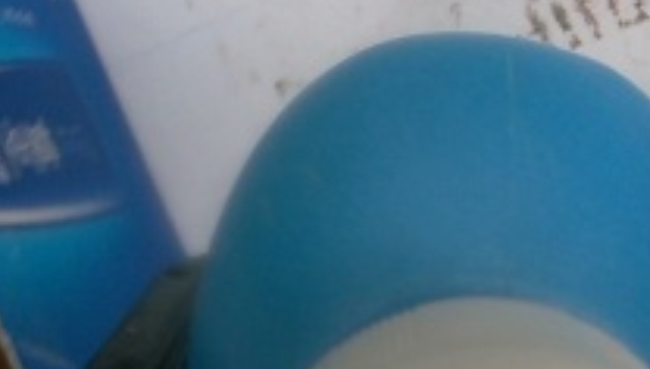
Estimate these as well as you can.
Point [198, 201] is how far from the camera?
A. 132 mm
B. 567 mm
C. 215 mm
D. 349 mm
D

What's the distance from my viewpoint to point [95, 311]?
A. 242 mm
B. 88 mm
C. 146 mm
A

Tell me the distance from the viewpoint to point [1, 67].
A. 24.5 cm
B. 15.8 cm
A

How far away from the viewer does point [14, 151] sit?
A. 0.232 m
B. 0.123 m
A

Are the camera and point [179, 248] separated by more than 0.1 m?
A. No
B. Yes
B

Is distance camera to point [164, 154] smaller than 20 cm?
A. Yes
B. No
B

